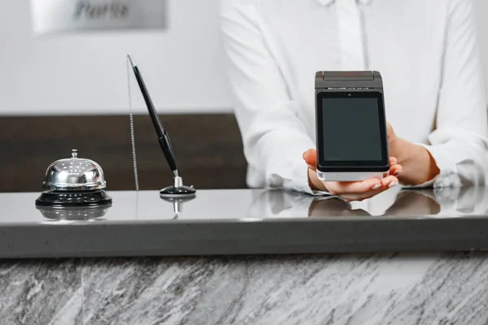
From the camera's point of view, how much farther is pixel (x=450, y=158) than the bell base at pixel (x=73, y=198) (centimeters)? 24.7 centimetres
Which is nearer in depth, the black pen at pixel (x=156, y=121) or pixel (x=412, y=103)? The black pen at pixel (x=156, y=121)
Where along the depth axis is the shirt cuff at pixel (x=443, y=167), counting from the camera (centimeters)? 128.6 centimetres
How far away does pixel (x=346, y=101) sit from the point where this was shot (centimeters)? 102.4 centimetres
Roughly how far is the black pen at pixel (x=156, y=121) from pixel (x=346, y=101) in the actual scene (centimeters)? 25.8 centimetres
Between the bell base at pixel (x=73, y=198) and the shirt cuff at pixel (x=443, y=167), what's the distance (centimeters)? 48.9 centimetres
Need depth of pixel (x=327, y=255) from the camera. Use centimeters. 97.4 centimetres
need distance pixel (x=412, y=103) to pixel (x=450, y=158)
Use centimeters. 31.3 centimetres
